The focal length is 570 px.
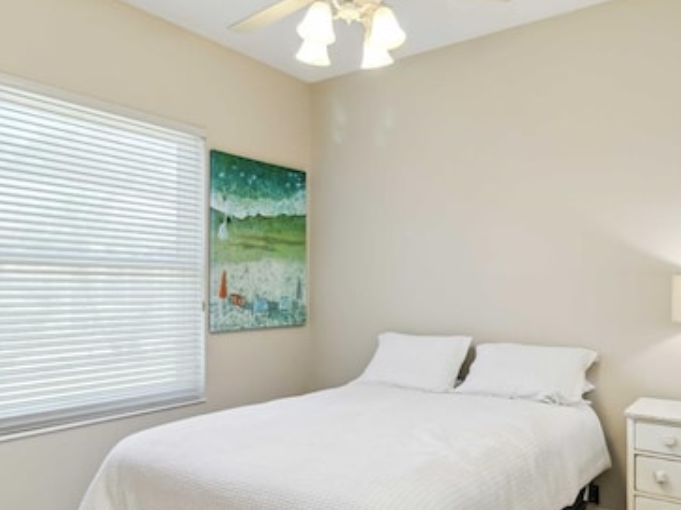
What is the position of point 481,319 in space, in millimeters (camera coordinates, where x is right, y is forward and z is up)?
(889, 3508, -411)

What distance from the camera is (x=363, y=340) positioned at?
13.5ft

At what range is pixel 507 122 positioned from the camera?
3.48m

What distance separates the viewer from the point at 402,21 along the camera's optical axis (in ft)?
11.3

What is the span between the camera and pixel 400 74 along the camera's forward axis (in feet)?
13.1

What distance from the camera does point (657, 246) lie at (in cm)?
288

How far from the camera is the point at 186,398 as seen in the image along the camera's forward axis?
3576 millimetres

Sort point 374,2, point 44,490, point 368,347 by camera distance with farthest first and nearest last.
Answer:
point 368,347, point 44,490, point 374,2

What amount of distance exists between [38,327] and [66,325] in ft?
0.45

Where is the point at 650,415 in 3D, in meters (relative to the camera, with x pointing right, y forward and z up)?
(1.37, 2.38, -0.71)

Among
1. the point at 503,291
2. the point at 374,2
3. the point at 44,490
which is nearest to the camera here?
the point at 374,2

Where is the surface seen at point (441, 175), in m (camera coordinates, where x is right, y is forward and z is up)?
(0.67, 3.76, 0.51)

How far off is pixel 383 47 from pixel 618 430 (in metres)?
2.28

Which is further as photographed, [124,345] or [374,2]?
[124,345]

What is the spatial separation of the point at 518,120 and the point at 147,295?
7.93ft

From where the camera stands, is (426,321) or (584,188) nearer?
(584,188)

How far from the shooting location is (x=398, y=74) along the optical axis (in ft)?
13.2

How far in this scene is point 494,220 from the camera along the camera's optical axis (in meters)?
3.49

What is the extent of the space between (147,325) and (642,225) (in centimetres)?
281

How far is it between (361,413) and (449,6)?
7.41ft

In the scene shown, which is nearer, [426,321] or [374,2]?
[374,2]

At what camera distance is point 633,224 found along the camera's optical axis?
2.97m

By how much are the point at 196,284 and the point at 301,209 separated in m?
1.07
